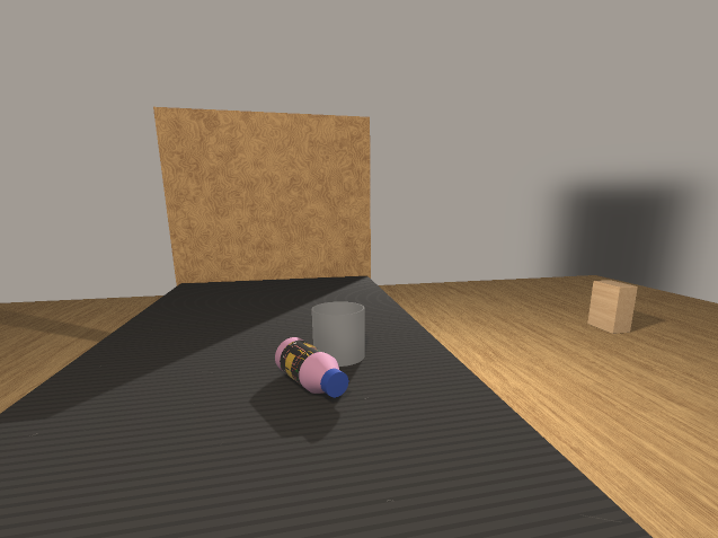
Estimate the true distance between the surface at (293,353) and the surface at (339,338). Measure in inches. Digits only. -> 3
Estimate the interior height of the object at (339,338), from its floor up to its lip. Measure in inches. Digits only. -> 3
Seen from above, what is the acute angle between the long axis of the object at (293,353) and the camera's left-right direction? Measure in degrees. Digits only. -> 54
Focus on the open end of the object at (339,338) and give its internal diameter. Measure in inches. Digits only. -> 3
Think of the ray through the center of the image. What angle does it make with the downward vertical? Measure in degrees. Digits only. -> 81
